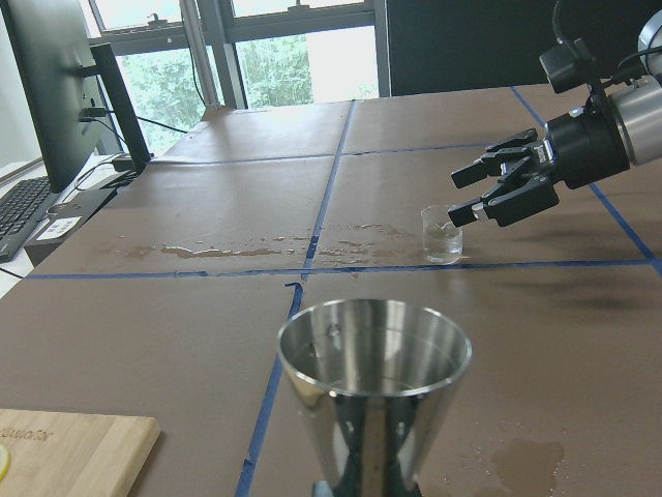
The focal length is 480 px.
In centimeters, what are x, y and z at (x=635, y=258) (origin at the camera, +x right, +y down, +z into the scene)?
(34.5, 0.8, 54.5)

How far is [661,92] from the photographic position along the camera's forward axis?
41.3cm

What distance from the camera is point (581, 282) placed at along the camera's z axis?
0.521 meters

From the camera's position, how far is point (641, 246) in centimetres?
56.1

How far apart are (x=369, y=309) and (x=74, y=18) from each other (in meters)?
1.069

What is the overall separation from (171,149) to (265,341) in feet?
2.399

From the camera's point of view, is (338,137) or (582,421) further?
(338,137)

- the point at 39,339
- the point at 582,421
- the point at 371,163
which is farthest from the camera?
the point at 371,163

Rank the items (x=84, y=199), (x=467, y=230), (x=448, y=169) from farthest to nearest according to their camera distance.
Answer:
(x=84, y=199)
(x=448, y=169)
(x=467, y=230)

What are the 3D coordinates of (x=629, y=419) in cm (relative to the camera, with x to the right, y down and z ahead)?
(23.0, 13.0, 37.0)

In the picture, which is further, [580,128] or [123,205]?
[123,205]

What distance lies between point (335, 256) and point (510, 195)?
0.767ft

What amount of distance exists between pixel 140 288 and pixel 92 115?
0.604 meters

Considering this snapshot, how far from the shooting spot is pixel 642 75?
43.6cm

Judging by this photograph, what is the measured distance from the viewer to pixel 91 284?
2.078ft

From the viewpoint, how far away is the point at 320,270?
599mm

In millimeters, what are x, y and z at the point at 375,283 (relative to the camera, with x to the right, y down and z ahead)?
(52, 37, 564)

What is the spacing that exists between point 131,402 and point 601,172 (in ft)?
1.598

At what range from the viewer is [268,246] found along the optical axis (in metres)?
0.664

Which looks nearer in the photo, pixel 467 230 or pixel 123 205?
pixel 467 230

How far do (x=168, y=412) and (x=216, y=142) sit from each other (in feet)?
2.555

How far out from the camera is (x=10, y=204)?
1139 mm

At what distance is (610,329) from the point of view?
1.490ft
